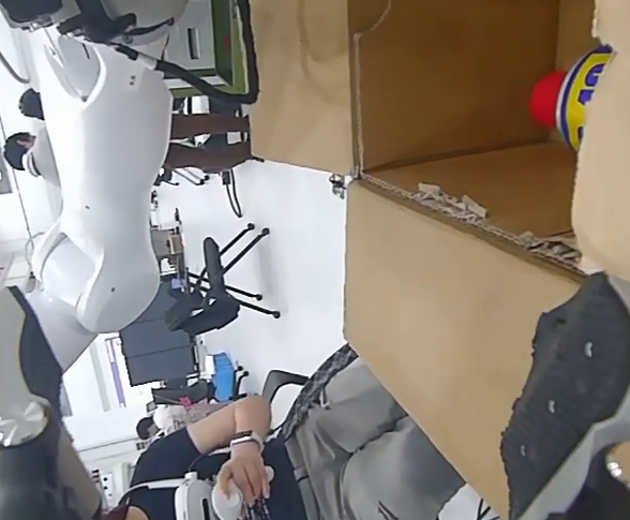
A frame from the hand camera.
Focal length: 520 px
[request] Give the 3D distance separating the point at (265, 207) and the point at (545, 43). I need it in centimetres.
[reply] Approximately 312.4 cm
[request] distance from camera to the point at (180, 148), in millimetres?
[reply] Approximately 3278 mm
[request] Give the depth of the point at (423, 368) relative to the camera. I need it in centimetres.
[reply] Approximately 27.6 cm
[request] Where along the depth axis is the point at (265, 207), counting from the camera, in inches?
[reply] Approximately 135.1 in
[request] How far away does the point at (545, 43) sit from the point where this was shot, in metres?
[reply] Approximately 0.358 m
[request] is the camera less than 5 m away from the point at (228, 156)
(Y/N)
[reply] Y
